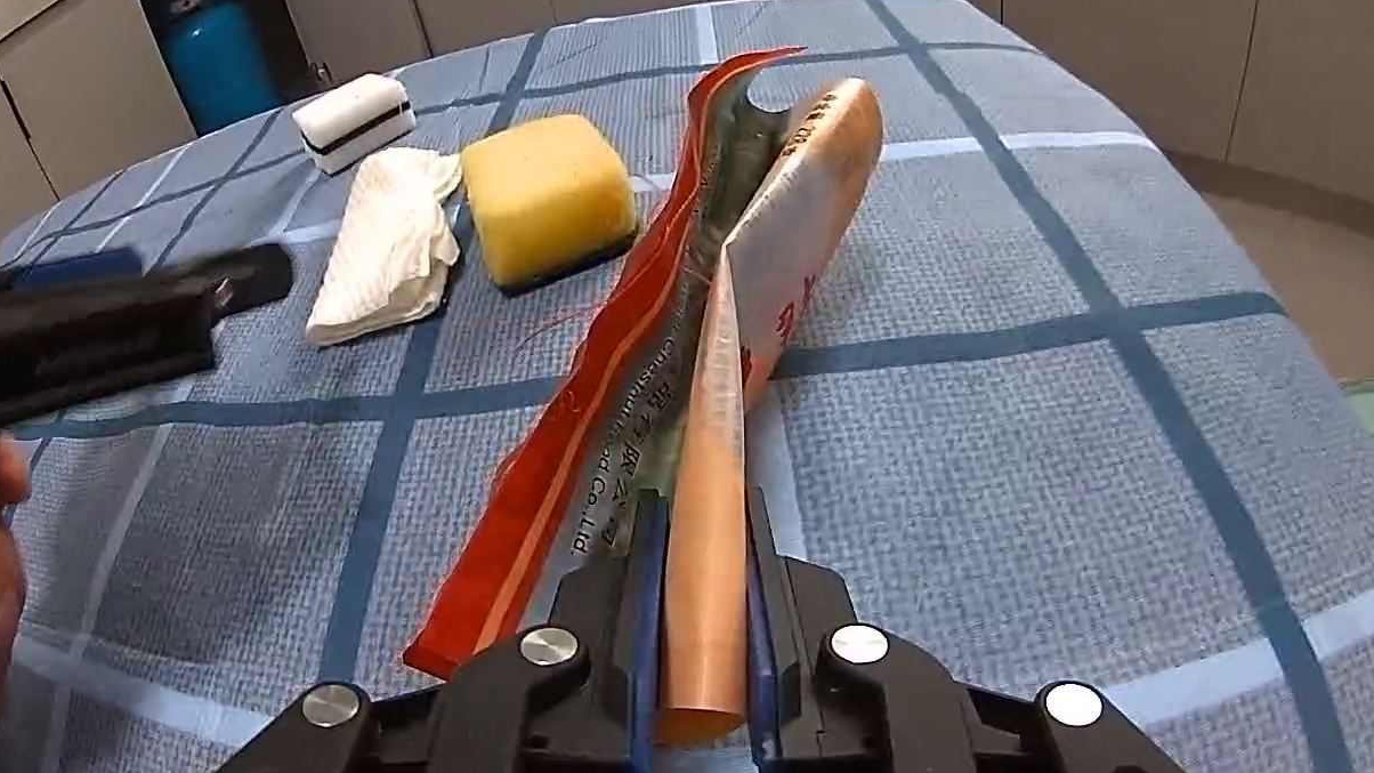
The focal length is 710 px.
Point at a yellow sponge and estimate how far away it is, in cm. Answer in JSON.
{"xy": [547, 187], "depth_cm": 21.8}
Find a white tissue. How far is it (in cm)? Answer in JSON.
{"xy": [394, 255], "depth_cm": 22.9}
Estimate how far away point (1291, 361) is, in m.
0.150
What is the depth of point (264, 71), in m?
1.588
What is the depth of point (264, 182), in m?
0.349
